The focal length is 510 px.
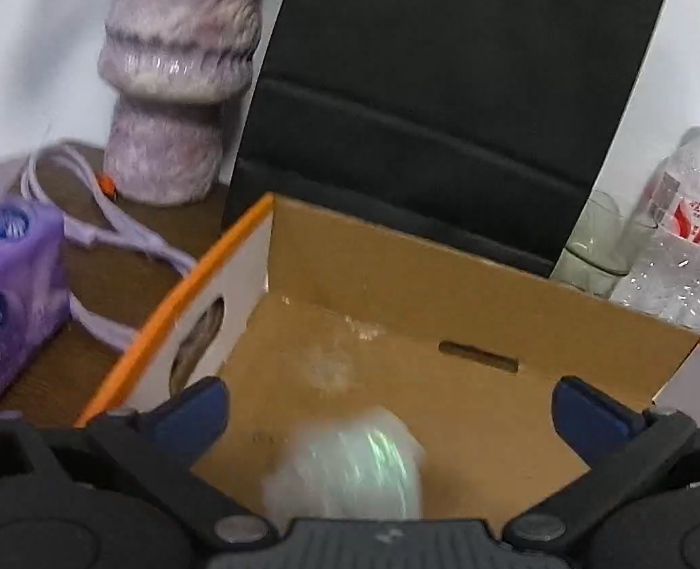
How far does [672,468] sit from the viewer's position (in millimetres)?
75

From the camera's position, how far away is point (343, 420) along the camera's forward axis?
0.877 feet

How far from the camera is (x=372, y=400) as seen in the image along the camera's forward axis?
285mm

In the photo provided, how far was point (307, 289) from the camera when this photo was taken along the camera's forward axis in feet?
1.111

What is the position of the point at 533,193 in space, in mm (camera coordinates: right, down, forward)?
(132, -65, 345)

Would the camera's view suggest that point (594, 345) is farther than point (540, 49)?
Yes

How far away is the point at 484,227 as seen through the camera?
36.6 cm

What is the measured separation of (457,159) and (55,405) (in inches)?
11.73

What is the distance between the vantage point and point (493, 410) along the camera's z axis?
30.2 cm

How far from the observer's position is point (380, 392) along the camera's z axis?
292mm

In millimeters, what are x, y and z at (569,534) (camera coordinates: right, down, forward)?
(29, 34, 58)

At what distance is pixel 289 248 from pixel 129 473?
10.10 inches

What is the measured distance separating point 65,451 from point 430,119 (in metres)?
0.314

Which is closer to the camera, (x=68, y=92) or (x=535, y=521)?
(x=535, y=521)

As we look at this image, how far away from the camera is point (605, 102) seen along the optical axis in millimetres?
304

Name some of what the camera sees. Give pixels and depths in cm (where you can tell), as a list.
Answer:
- black paper bag (451, 85): 32.6 cm
- crumpled iridescent plastic bag (349, 474)

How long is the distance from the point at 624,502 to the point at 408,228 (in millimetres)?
317

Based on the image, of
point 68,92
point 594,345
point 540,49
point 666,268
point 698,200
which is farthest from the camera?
point 68,92
